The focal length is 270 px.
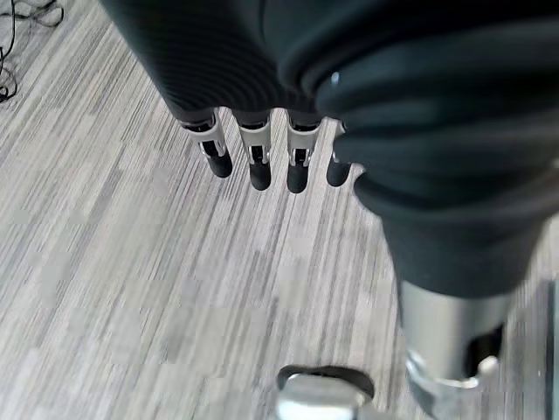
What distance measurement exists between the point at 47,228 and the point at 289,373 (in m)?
0.594

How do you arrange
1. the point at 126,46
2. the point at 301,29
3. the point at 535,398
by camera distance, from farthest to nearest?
the point at 126,46 → the point at 535,398 → the point at 301,29

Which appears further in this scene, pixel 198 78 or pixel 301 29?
pixel 198 78

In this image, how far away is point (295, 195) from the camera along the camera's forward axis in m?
0.620

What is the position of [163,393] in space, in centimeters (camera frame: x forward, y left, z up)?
(51.0, 22.7, -31.1)

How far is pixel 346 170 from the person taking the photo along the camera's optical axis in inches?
6.21

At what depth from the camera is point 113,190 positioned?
2.024 ft

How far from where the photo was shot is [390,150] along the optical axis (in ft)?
0.207

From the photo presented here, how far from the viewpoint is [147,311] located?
55.2cm

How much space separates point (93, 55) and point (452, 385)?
3.216 ft

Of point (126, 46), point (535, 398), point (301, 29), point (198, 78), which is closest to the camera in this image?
point (301, 29)

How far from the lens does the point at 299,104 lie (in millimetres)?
88

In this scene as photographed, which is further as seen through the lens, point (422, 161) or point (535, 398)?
point (535, 398)

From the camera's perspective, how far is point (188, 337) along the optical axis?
0.537 meters

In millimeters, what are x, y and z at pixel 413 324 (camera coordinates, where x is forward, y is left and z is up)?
(101, -47, -36)

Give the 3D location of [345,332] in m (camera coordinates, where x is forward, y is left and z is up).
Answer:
(0.540, -0.118, -0.209)

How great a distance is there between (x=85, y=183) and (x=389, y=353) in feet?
2.436

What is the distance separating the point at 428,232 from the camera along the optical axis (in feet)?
0.240

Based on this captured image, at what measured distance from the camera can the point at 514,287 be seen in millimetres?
77

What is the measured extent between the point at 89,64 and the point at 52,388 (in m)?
0.759

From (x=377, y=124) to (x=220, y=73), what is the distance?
4.3 centimetres

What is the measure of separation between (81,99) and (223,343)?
26.91 inches

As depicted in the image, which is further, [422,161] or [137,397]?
[137,397]
